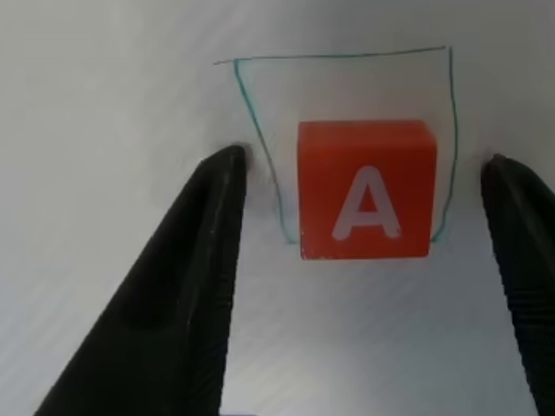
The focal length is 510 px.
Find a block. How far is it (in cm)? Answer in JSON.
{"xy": [366, 190], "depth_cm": 10.9}
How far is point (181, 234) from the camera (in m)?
0.097
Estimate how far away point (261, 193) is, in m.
0.126
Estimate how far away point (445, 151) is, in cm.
12.2
